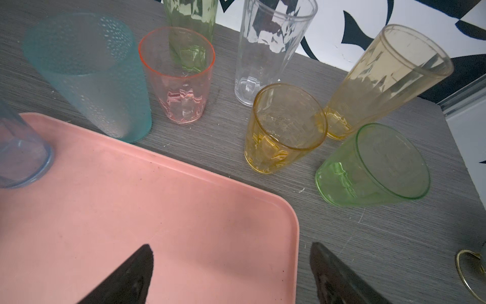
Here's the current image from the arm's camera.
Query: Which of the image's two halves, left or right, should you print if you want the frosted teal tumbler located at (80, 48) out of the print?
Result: Right
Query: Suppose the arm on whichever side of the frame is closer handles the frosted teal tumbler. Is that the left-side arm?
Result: Yes
